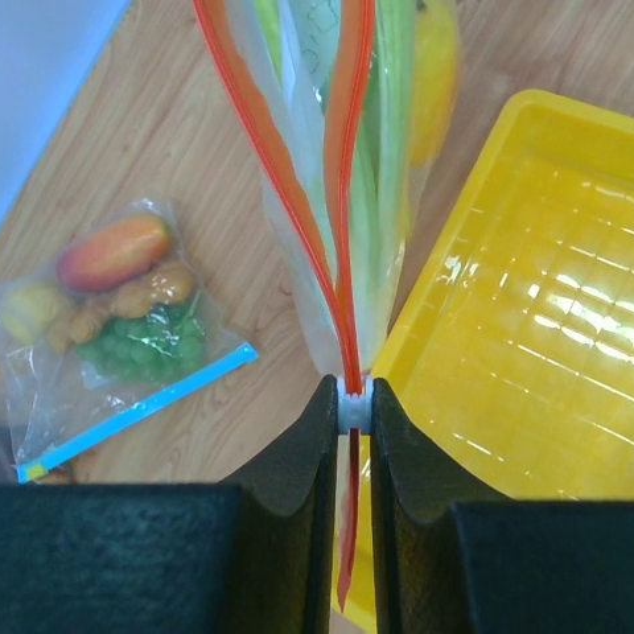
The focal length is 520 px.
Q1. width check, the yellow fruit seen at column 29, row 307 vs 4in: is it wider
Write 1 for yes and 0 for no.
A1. 0

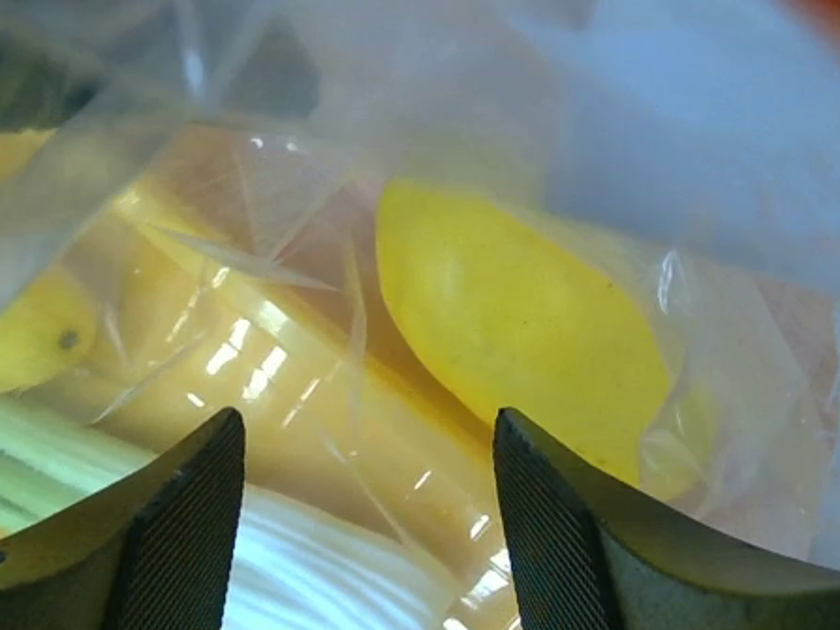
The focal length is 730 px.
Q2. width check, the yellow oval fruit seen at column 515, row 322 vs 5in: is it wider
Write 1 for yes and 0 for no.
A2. 0

